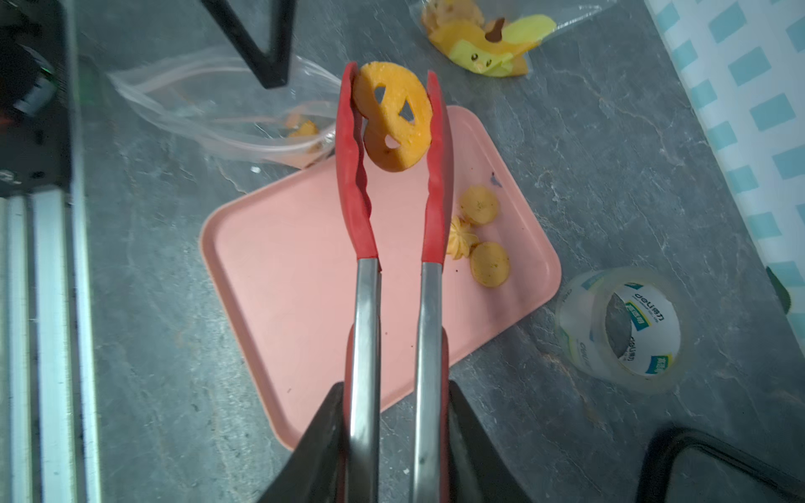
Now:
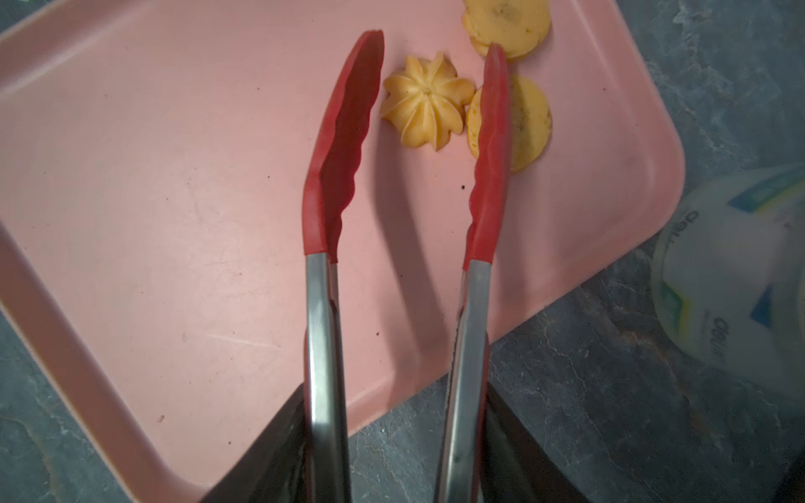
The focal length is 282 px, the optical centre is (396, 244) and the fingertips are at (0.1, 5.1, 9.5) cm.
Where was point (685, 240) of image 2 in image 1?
[566, 304]
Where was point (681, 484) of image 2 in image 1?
[586, 454]
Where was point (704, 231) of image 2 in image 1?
[573, 299]
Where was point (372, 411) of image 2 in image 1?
[403, 392]
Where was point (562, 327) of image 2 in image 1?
[510, 350]
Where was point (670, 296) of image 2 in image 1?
[564, 334]
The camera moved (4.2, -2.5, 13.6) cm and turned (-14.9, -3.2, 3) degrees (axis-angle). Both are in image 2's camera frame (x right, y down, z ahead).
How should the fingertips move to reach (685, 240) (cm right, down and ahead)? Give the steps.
Same point in image 1: (566, 304)
Lens distortion: small
Without the rotation = (566, 304) rotated by (14.9, 3.2, -3) degrees = (586, 221)
Shift in x = 586 − 685 = -99 px
Pixels from centre = 586 − 396 = 190 px
Depth = (focal length × move right − pixels from centre × move ahead) ÷ shift = (282 × 4.2 − 190 × 13.6) ÷ (-99) = (1184.4 − 2584) ÷ (-99) = -1399.6 ÷ (-99) = 14.1 cm
Right of the camera = (x − centre x) × depth ÷ focal length = (685 − 396) × 14.1 ÷ 282 = 14.5 cm
Down from the camera = (y − centre y) × depth ÷ focal length = (240 − 244) × 14.1 ÷ 282 = -0.2 cm
From the fingertips = (right, down, depth) − fingertips = (14.5, -0.2, 14.1) − (0.1, 5.1, 9.5) = (14.4, -5.3, 4.6) cm
Would the fingertips close on that exact spot? no
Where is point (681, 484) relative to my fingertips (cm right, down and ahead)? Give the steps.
Same point in image 1: (586, 454)
Lens distortion: small
Without the rotation = (586, 454) rotated by (14.9, 3.2, -3) degrees = (590, 353)
Shift in y = 353 − 484 = -131 px
Pixels from centre = 353 − 244 = 109 px
Depth = (focal length × move down − pixels from centre × move ahead) ÷ shift = (282 × (-2.5) − 109 × 13.6) ÷ (-131) = (-705 − 1482.4) ÷ (-131) = -2187.4 ÷ (-131) = 16.7 cm
Right of the camera ≈ 16.9 cm
Down from the camera ≈ 13.4 cm
From the fingertips = (right, down, depth) − fingertips = (16.9, 13.4, 16.7) − (0.1, 5.1, 9.5) = (16.8, 8.3, 7.2) cm
Would the fingertips close on that exact spot? no
